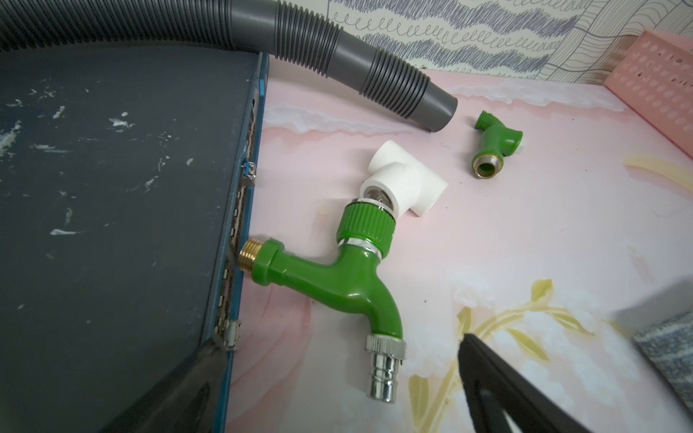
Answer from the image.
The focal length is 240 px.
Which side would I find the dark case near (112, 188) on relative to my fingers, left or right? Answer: left
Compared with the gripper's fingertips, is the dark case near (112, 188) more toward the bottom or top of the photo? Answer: top
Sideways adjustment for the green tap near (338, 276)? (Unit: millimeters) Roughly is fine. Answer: left 3
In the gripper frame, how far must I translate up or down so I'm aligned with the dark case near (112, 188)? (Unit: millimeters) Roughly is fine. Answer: up 36
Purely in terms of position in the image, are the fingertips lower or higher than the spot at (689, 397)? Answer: higher
